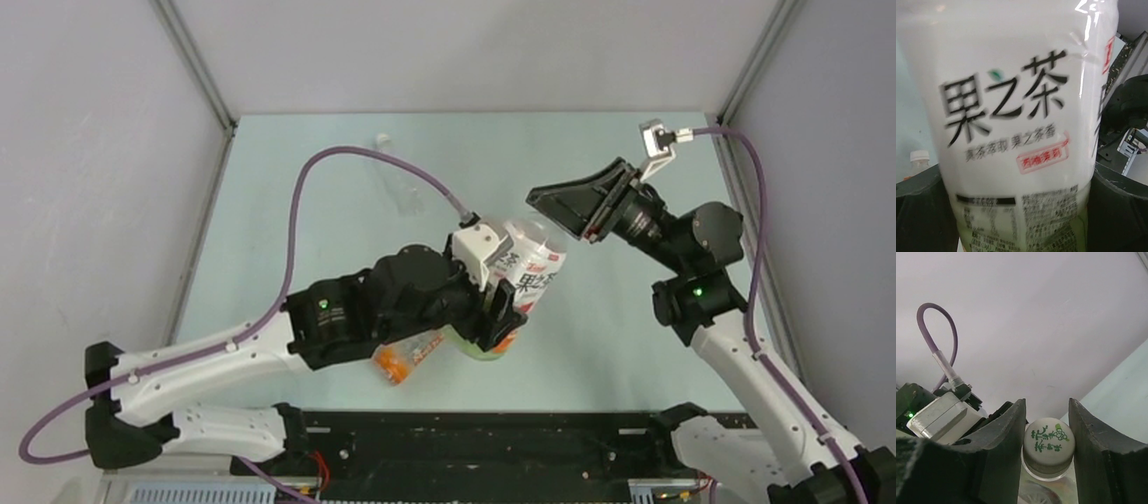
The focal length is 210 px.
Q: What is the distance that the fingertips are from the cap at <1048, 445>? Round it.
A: roughly 5 cm
